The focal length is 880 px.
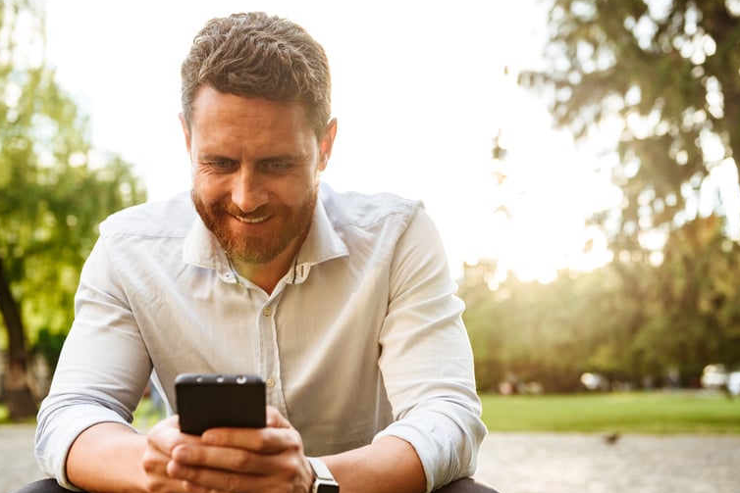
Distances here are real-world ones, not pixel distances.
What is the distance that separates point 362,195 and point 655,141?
45.0ft

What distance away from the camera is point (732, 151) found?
49.0 ft

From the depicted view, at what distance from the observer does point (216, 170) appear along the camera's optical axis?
7.34 feet

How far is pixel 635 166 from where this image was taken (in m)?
15.7

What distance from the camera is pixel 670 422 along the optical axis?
20.3m

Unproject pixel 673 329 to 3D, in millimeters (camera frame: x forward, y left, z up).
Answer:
(18870, -6550, -1799)

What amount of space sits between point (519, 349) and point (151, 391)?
2287 centimetres

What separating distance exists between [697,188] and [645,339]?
491cm

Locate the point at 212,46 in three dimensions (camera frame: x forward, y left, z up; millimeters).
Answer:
(2214, 394, 501)

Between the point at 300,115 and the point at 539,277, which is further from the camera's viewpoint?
the point at 539,277

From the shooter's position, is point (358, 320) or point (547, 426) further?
point (547, 426)

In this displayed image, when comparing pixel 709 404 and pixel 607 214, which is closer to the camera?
pixel 607 214

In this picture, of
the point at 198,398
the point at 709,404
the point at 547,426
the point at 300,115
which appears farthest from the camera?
the point at 709,404

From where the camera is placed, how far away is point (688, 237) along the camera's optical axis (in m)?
15.6

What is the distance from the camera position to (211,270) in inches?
94.5

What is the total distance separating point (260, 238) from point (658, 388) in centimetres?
7793

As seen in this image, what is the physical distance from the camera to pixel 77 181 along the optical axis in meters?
20.9

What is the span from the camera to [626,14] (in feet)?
47.7

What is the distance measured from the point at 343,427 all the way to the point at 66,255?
20.8 meters

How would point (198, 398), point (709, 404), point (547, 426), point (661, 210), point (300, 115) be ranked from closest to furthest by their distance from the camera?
point (198, 398) < point (300, 115) < point (661, 210) < point (547, 426) < point (709, 404)

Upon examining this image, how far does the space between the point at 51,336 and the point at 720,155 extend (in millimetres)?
30687

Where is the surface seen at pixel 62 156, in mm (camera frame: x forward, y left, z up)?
(21040, 7318, 2147)

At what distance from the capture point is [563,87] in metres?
16.0
